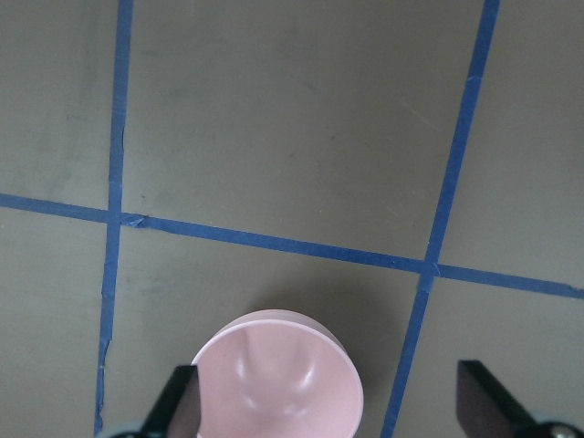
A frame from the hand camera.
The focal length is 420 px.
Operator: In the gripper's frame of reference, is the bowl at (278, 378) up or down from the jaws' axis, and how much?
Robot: Move the gripper 8cm down.
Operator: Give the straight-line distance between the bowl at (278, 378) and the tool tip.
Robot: I estimate 19cm.
